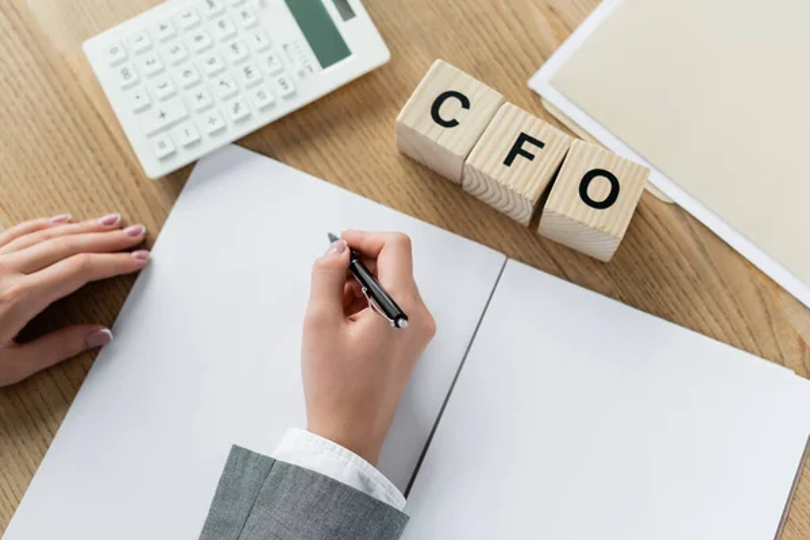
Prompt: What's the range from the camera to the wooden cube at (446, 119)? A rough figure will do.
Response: 0.69 meters

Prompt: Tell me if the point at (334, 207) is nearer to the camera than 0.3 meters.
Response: No

